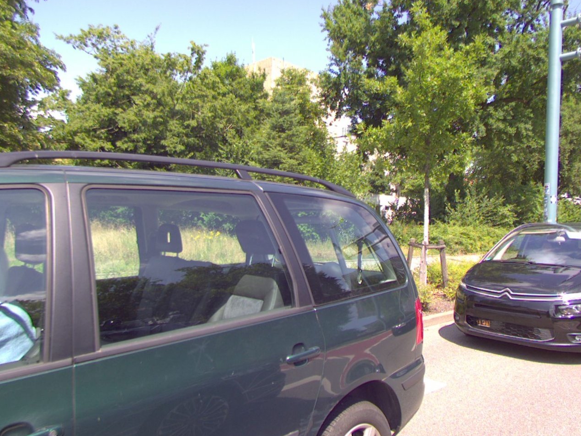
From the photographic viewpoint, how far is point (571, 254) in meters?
8.10

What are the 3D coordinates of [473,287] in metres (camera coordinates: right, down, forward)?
(2.37, 0.88, 5.98)

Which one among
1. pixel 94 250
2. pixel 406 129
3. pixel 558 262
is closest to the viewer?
pixel 94 250

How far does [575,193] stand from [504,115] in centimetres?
2281

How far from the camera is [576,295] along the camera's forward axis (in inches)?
208

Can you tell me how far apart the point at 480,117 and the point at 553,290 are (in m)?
20.8

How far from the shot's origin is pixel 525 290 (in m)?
5.52

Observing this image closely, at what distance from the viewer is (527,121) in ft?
80.1

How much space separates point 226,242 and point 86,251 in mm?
554

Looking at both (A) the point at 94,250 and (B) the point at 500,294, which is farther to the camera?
(B) the point at 500,294

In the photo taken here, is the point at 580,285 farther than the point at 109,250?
Yes

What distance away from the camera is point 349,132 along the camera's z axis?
30.2 feet

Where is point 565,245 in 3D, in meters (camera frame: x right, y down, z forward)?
(4.67, 0.45, 7.94)

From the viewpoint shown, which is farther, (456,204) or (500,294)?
(456,204)

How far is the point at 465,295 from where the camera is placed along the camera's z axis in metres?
6.24

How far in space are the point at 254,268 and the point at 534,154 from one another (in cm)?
3612

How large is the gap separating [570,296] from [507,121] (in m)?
20.5

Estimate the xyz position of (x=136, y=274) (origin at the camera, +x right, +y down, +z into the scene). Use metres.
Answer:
(-1.08, 0.38, 3.13)

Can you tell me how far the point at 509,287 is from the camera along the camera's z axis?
5.59 meters

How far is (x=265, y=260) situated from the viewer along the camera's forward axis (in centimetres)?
375

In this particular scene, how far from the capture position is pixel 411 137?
8.78 m

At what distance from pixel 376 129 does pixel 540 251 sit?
3.42 metres

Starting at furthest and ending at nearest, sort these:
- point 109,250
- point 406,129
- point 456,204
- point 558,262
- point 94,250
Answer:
point 456,204 > point 406,129 > point 558,262 > point 109,250 > point 94,250
